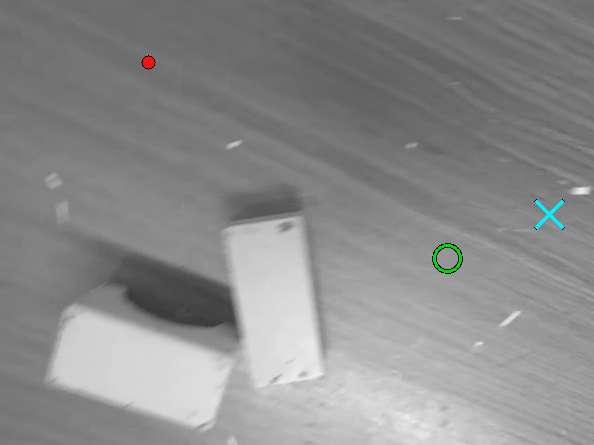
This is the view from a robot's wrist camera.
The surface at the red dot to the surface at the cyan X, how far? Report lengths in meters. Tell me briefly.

Around 0.166 m, point to point.

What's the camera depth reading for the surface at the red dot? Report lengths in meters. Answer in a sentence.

I'd say 0.186 m.

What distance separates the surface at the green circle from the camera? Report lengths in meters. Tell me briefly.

Roughly 0.190 m from the viewpoint.

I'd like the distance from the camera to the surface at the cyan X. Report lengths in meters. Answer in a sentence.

The depth is 0.186 m.

